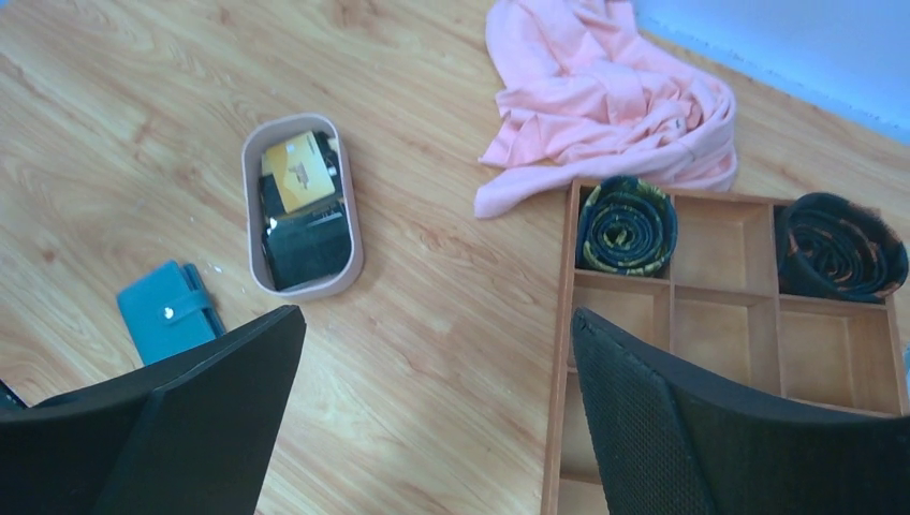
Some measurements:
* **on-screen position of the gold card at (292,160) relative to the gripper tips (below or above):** above
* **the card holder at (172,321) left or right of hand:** left
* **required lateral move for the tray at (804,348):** right
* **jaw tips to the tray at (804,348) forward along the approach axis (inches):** 4.4
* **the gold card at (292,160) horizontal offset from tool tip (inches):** left: 6.4
